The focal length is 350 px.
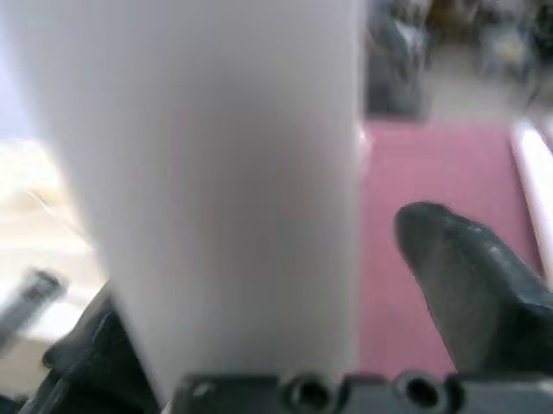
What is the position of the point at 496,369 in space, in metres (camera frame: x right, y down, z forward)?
(0.039, 0.030, 0.062)

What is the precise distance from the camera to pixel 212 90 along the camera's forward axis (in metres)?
0.056

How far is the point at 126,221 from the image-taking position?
64 millimetres

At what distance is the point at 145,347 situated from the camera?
0.217 feet

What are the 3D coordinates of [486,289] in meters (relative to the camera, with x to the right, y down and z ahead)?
(0.038, 0.016, 0.064)

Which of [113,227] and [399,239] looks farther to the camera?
[399,239]

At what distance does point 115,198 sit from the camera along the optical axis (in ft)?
0.204

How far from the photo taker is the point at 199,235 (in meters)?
0.065

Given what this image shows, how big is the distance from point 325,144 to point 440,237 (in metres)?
0.038

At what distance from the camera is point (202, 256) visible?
0.067m

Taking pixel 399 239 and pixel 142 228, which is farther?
pixel 399 239

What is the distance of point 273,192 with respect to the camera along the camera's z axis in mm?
61

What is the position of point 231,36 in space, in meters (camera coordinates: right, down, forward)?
(-0.007, -0.025, 0.054)

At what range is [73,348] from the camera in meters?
0.063

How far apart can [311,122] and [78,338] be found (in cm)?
5.9

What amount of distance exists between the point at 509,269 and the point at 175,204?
63 millimetres

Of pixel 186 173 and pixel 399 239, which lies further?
pixel 399 239

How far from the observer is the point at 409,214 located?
0.093 meters

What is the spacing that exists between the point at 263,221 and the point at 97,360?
39mm

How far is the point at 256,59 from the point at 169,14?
0.014m
